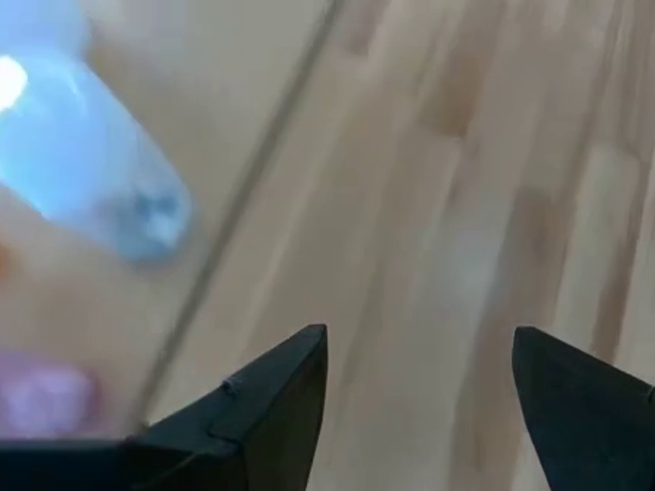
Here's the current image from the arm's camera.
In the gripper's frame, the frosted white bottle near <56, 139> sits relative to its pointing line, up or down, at 5 cm up.
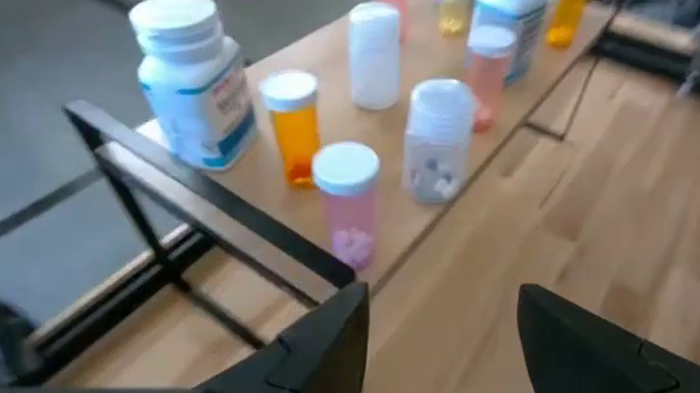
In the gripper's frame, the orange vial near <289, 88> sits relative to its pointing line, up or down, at 5 cm up.
